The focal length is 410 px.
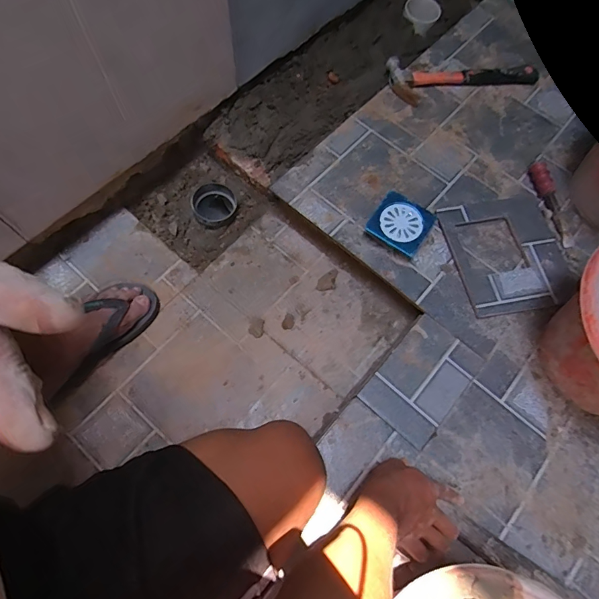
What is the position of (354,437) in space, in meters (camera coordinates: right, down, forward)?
(0.086, 0.215, 0.636)

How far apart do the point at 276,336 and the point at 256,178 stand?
0.34 meters

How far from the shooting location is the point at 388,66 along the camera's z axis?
92.8cm

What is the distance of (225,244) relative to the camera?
853 mm

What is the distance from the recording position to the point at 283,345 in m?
0.76

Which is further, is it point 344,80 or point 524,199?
point 344,80

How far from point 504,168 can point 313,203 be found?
41.2 centimetres

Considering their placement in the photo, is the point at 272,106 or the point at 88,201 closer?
the point at 88,201

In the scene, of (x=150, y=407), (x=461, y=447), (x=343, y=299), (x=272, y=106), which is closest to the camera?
(x=461, y=447)

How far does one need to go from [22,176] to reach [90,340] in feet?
0.95

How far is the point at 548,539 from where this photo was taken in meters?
0.59

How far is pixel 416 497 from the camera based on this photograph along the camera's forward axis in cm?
52.7

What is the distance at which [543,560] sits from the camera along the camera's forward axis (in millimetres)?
584

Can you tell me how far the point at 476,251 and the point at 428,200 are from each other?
13.7 cm

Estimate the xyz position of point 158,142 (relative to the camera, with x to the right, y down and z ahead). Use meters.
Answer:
(-0.271, -0.302, 0.789)

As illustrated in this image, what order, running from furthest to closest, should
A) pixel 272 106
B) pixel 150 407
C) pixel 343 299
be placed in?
1. pixel 272 106
2. pixel 343 299
3. pixel 150 407

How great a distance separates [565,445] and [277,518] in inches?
19.38

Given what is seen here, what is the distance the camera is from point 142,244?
82.0 centimetres

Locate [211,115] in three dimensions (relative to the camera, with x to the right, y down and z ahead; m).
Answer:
(-0.189, -0.395, 0.881)

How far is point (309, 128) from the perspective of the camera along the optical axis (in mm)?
880

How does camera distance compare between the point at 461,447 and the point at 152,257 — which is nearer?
the point at 461,447

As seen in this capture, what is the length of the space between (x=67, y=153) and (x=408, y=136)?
0.66 meters

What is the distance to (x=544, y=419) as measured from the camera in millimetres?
661
